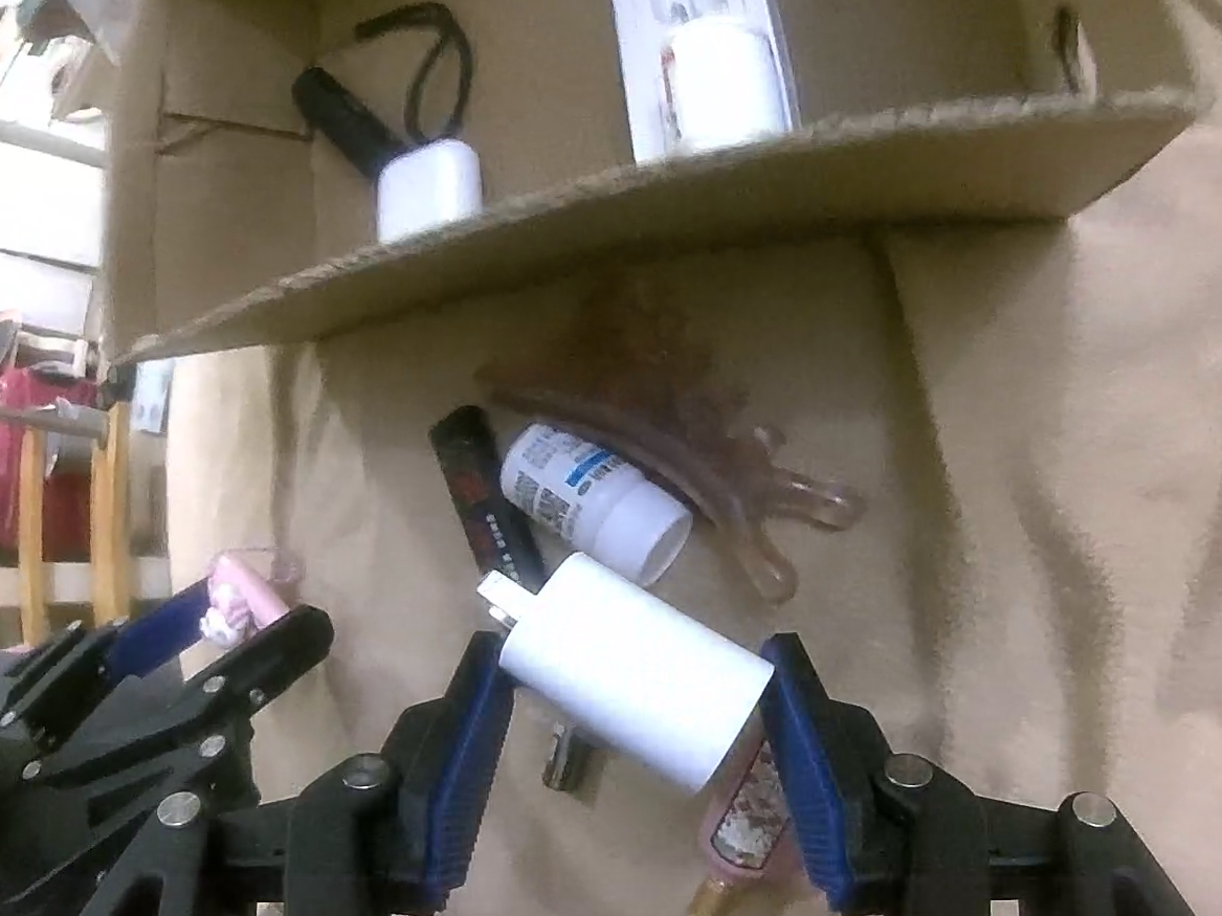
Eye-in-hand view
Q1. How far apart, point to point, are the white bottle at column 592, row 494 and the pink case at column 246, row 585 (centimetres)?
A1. approx. 12.3cm

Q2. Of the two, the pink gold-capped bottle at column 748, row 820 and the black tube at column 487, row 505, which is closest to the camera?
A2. the pink gold-capped bottle

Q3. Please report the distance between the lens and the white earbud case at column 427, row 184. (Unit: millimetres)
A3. approx. 190mm

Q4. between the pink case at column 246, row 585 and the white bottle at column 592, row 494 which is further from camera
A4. the pink case

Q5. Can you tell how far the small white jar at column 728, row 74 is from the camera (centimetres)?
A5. approx. 11.9cm

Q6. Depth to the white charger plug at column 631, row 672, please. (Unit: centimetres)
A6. approx. 10.1cm

